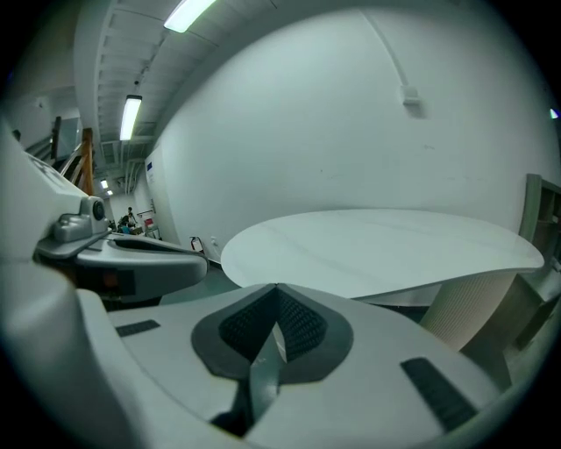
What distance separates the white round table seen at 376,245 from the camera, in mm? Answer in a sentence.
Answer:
Along the camera's viewing axis, the white round table seen at 376,245 is 298 millimetres out.
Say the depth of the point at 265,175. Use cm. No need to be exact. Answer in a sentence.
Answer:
The range from the camera to the point at 265,175 is 89 centimetres.
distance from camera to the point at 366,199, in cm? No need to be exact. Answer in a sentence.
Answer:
The point at 366,199 is at a depth of 63 centimetres.
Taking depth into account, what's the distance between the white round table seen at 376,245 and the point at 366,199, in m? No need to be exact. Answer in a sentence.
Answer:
As the crow flies, the white round table seen at 376,245 to the point at 366,199 is 0.44 metres.
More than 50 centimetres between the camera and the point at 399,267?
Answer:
No.
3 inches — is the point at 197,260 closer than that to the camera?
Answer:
No.
